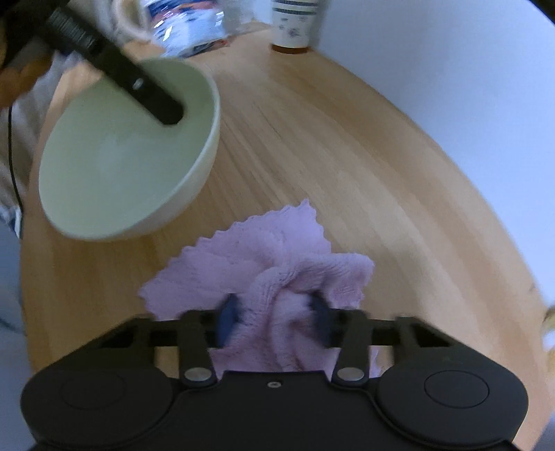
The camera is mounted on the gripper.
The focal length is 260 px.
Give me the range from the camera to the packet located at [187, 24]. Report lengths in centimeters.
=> 27.7 cm.
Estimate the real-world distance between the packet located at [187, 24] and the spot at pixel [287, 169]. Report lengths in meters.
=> 0.316 m.
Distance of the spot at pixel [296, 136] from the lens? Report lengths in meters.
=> 0.211 m.
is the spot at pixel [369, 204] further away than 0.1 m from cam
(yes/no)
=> Yes.
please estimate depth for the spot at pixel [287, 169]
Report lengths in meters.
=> 0.191 m.
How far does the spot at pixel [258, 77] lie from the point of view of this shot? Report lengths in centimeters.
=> 26.4 cm.
